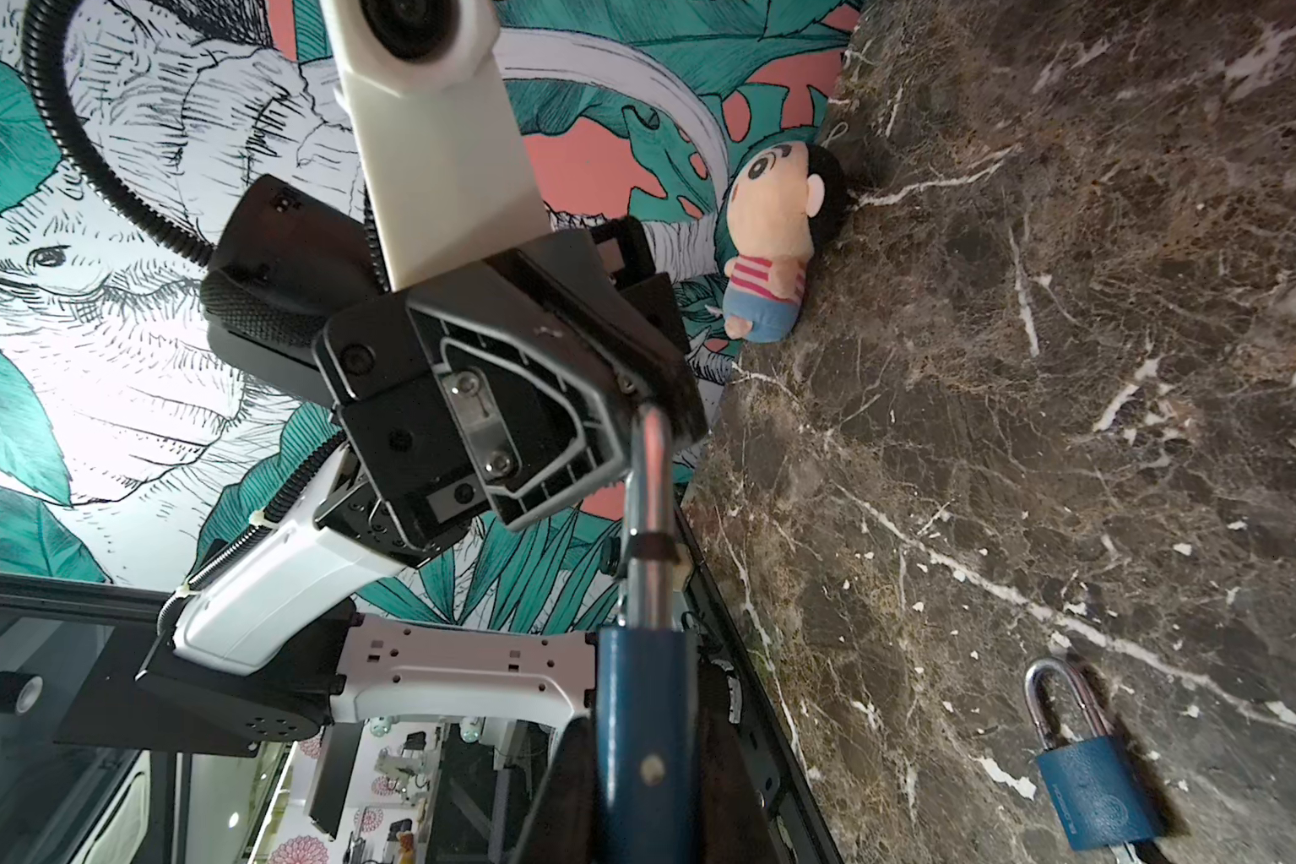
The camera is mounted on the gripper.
Width across the padlock, please. Measure in m. Digits only. -> 0.036
